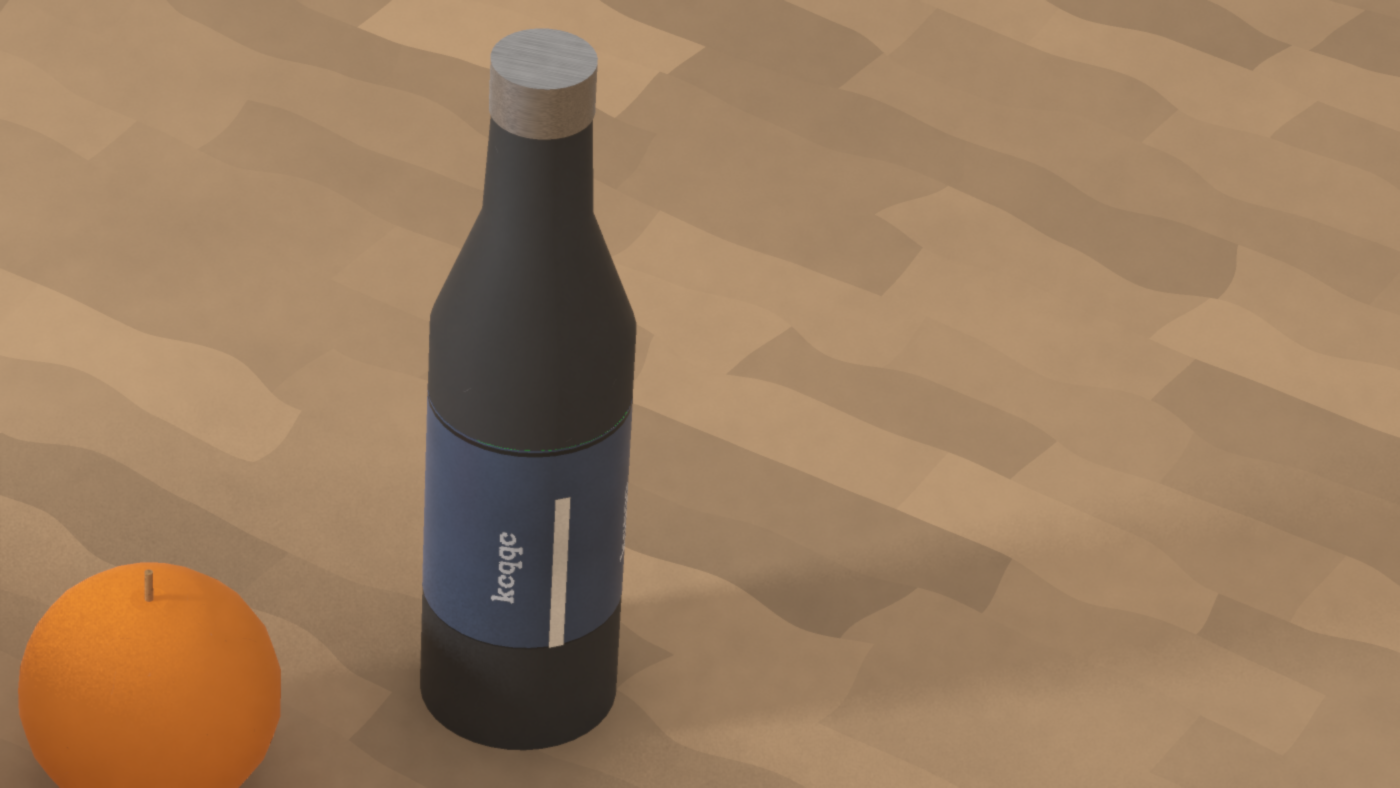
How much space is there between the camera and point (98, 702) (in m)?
1.567

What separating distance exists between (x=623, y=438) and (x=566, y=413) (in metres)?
0.032

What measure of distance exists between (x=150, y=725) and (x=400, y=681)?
0.120m

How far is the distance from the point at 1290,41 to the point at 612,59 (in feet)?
0.805

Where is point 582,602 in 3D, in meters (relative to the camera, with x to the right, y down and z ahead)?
(-0.035, 0.062, 1.617)

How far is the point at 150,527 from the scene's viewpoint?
1.719 metres

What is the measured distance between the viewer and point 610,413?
5.185ft

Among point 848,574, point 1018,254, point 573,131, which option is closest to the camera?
point 573,131

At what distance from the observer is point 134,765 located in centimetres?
157.0

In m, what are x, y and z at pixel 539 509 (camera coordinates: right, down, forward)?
(-0.047, 0.033, 1.588)

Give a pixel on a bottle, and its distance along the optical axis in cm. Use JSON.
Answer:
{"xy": [528, 426], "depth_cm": 156.9}

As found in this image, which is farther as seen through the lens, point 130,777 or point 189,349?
point 189,349

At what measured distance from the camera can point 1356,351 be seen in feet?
5.984

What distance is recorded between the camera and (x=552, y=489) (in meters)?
1.584

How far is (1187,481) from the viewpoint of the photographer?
1.764 meters

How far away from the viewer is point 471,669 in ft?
5.347

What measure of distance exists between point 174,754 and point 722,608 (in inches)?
8.21

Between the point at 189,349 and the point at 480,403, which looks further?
the point at 189,349
